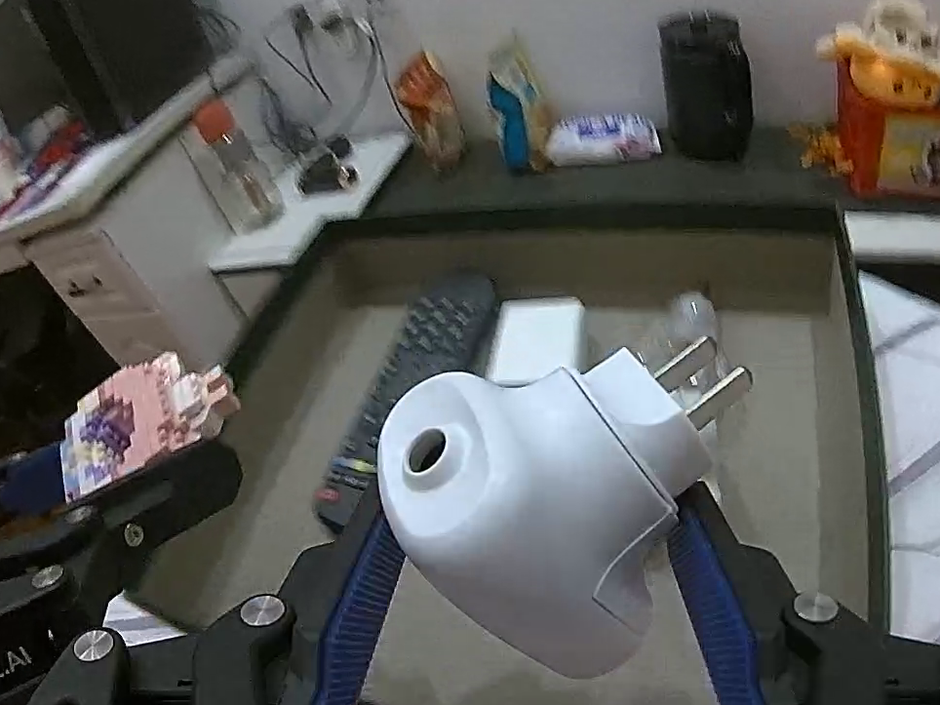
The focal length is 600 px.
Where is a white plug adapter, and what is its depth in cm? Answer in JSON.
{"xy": [531, 501], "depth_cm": 9.1}
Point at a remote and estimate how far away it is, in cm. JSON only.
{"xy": [445, 330], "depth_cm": 29.5}
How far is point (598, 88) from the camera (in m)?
1.024
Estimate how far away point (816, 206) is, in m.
0.247
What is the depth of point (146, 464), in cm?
13.0
